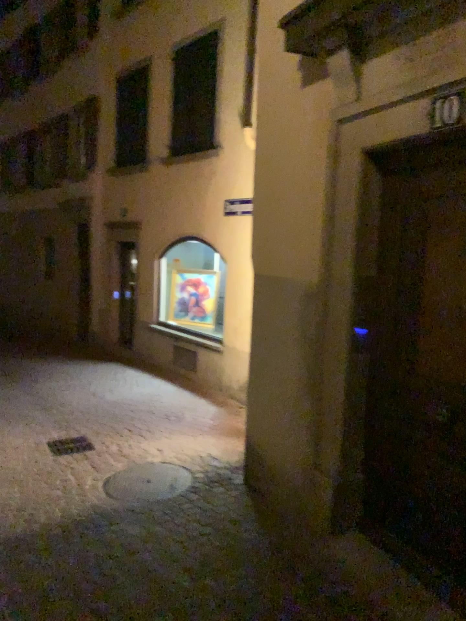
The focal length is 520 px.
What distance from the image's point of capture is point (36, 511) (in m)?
3.63

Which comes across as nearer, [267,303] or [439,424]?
[439,424]

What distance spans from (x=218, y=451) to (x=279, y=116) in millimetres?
2993

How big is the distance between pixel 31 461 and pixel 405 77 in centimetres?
414

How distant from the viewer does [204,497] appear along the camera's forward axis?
3.90m

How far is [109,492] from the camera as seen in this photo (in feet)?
13.1

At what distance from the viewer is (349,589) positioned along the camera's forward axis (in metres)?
2.77

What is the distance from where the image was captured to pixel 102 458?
185 inches

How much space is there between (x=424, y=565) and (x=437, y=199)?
6.40 feet

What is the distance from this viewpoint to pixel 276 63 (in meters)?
3.81

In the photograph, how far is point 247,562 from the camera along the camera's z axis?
9.87 ft

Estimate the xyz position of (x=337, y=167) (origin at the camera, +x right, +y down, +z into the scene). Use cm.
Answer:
(64, -83, 318)

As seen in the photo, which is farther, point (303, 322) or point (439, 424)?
point (303, 322)

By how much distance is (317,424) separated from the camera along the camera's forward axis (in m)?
3.31

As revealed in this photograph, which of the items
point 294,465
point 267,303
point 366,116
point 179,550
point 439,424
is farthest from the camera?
point 267,303

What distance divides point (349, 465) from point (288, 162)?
2.09 m

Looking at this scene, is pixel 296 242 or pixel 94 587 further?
pixel 296 242

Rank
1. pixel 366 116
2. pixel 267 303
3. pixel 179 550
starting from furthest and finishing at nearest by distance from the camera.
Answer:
pixel 267 303
pixel 179 550
pixel 366 116

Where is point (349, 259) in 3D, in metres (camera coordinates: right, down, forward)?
(0.68, -0.26, 3.03)

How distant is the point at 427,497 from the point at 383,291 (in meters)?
1.14

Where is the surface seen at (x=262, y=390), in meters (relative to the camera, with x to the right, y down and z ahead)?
(0.23, 0.66, 3.99)

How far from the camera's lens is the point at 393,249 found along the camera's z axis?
297cm

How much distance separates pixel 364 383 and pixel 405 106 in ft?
5.05
